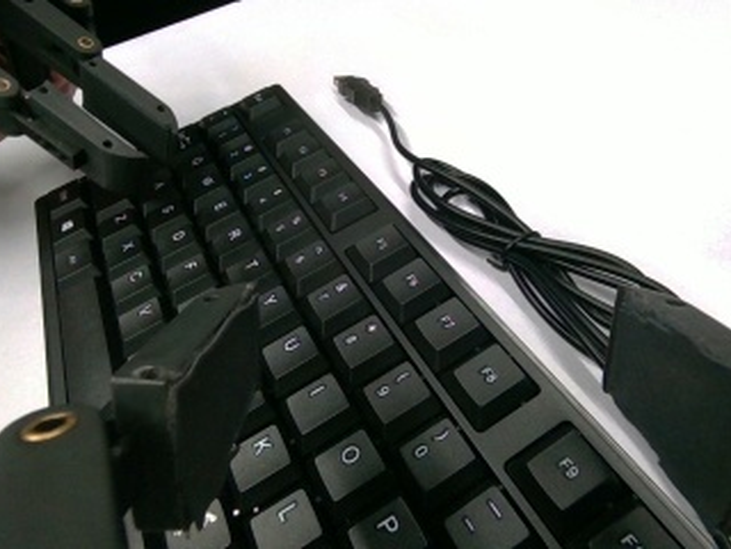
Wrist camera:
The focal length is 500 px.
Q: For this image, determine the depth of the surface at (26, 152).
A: 29.3cm
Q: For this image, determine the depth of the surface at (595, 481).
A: 10.3cm
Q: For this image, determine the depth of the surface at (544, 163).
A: 20.4cm
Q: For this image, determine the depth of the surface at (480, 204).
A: 18.7cm
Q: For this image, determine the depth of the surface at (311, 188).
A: 18.7cm
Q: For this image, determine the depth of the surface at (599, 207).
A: 18.2cm
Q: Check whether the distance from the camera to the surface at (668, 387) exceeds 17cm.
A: no
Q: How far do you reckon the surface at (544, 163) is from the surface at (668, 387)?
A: 14.9cm
